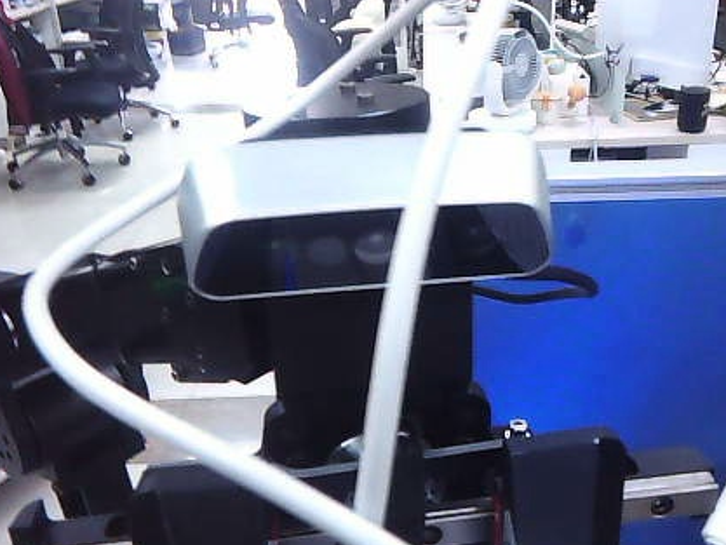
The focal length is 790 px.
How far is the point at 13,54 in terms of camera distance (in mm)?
3808

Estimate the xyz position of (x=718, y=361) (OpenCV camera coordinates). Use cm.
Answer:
(29.3, 7.3, 63.3)

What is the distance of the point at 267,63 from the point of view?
16.857 feet

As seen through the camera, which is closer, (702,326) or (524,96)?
(702,326)

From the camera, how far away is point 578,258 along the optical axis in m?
0.603

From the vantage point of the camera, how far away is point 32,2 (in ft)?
13.697

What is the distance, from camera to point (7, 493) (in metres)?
2.051

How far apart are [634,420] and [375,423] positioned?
61.9cm

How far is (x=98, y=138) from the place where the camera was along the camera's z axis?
422.4cm

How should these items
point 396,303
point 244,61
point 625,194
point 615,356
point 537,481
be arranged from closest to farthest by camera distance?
point 396,303
point 537,481
point 625,194
point 615,356
point 244,61

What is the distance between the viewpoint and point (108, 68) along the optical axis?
3.976 meters

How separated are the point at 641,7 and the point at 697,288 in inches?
76.60

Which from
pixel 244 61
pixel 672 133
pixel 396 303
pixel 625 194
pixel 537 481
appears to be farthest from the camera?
pixel 244 61

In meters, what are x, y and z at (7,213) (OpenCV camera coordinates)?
(-1.509, -0.255, 3.550)

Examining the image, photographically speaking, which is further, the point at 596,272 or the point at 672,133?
the point at 672,133

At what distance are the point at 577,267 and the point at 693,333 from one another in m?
0.115

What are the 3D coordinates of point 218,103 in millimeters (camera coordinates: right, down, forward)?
(-817, -962, 4593)

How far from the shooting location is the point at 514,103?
217.6 cm

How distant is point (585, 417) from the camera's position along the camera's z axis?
2.210ft

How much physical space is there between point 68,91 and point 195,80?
1149 millimetres

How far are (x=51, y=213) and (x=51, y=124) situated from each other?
0.665m

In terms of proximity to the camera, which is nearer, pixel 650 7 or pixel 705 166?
pixel 705 166

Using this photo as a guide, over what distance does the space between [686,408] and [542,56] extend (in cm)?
173.1
